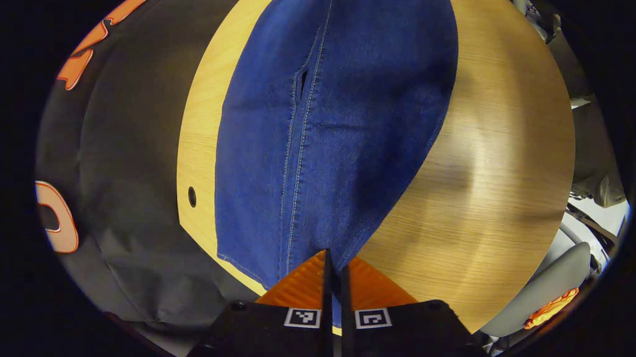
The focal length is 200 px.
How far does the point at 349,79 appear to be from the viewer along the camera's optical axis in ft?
0.348

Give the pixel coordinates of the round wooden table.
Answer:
(497, 162)

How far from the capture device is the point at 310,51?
119 mm

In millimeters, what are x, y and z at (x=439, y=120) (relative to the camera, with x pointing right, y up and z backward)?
(65, 36, -90)

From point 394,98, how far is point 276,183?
0.100m

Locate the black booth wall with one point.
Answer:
(121, 162)

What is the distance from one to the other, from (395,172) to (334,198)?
3.9 centimetres

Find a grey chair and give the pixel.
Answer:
(559, 280)

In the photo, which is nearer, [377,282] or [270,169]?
[377,282]

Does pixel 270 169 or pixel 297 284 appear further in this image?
pixel 270 169

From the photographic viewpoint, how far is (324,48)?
0.109m

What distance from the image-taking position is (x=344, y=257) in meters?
0.110

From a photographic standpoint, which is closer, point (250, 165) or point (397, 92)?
point (397, 92)

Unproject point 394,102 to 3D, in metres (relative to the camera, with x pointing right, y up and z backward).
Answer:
(0.042, 0.048, -0.098)

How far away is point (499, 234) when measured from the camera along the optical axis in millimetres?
83

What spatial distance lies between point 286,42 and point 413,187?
0.154 meters

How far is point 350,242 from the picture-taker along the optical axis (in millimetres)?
114

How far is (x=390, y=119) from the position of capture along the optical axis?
0.330 ft

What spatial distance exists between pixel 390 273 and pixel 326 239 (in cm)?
5.8

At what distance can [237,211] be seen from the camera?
0.553 feet
